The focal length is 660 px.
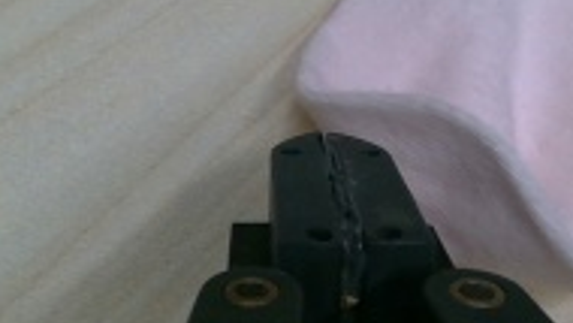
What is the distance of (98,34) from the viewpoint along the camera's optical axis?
0.116 meters

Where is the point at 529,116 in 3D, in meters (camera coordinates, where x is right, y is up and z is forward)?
(0.040, 0.008, 0.110)

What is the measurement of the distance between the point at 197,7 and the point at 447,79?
0.047 meters

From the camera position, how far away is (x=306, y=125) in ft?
0.372

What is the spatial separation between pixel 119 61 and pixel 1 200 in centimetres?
3.1

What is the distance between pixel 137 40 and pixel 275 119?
0.029m

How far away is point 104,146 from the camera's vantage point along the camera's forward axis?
11.1 centimetres

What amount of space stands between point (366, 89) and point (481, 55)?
0.067ft

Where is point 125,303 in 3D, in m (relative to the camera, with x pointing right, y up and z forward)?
(-0.026, -0.023, 0.104)

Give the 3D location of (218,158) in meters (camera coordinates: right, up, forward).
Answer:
(-0.012, 0.001, 0.113)

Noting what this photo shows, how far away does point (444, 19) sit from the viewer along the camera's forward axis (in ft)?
0.367

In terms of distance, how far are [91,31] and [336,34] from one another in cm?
4.4

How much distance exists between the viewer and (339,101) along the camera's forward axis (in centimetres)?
10.3

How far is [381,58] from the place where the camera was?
10.9 centimetres

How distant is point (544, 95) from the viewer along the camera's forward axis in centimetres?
11.2

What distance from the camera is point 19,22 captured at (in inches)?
4.51

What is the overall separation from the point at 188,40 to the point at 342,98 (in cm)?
3.3

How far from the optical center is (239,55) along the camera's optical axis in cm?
11.9
